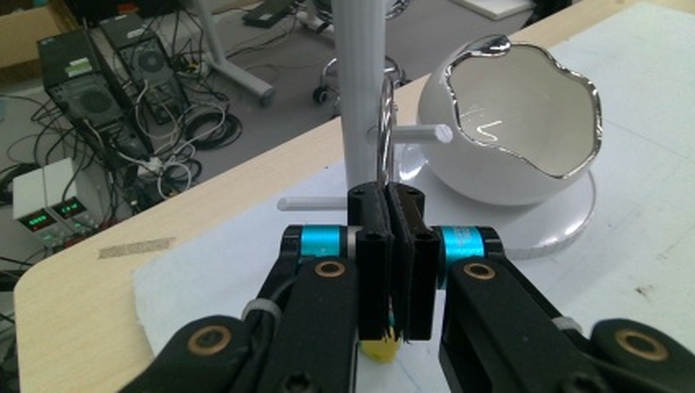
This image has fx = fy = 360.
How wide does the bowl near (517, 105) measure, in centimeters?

12.1 cm

